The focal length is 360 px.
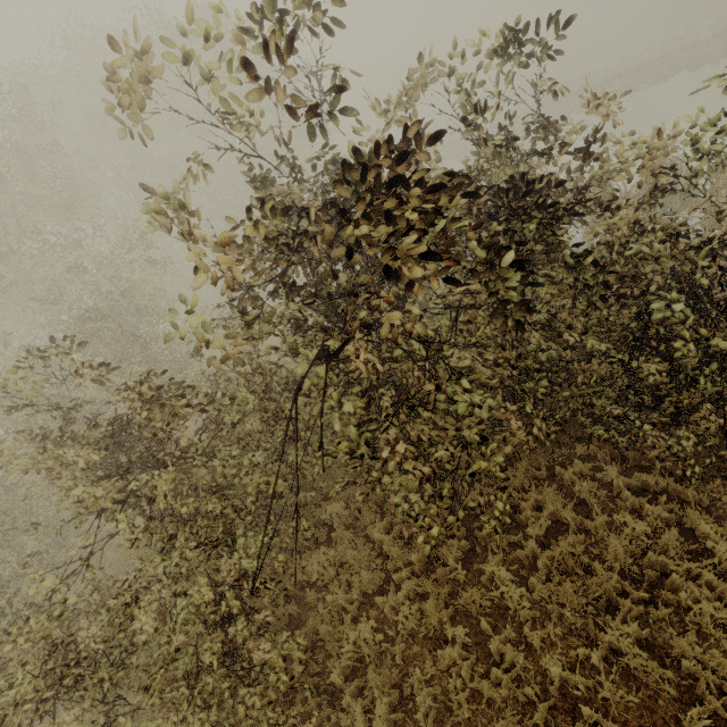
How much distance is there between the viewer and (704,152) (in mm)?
3426

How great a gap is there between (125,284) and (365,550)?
36.9 feet

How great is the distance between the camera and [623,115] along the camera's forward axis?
86.6 feet

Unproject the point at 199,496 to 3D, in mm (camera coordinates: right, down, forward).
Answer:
(-2746, 2233, 6082)

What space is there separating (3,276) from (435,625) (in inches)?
533

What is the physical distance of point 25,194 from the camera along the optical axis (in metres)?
13.5

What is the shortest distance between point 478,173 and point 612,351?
314 centimetres

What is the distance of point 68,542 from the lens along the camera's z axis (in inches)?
431

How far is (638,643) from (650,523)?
163 centimetres

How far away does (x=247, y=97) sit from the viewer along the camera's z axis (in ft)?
7.58

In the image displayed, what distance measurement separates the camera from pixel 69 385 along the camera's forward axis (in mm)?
10680

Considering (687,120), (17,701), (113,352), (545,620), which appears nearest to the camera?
(687,120)

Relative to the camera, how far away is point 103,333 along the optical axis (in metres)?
12.0

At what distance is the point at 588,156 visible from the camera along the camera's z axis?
14.3ft

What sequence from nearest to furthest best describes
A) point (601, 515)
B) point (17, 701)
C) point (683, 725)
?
point (17, 701)
point (683, 725)
point (601, 515)

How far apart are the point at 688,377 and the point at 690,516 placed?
233cm

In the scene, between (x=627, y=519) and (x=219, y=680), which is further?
(x=627, y=519)

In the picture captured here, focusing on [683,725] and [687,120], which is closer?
[687,120]

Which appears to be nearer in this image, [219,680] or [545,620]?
[219,680]

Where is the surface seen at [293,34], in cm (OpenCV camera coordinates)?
(-40, -189, 209)
